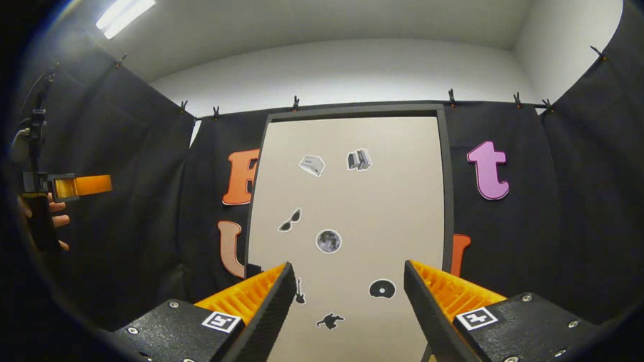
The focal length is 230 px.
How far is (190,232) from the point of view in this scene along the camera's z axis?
3.020ft

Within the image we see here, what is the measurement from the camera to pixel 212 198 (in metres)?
0.948

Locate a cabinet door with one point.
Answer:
[345, 240]

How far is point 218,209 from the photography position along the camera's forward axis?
931 millimetres

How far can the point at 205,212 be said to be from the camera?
936 millimetres

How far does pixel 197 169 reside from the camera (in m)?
0.997
